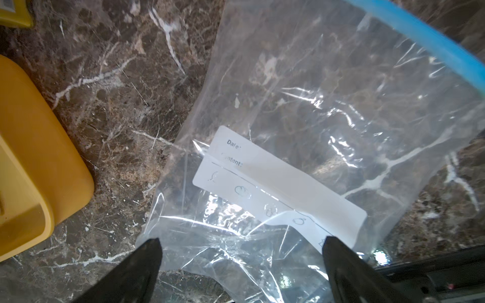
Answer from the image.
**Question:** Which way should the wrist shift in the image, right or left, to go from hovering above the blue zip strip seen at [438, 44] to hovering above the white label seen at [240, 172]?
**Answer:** left

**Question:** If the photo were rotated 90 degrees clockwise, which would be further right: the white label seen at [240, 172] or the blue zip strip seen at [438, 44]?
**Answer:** the blue zip strip

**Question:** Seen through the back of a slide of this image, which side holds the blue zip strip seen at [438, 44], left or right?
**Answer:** left

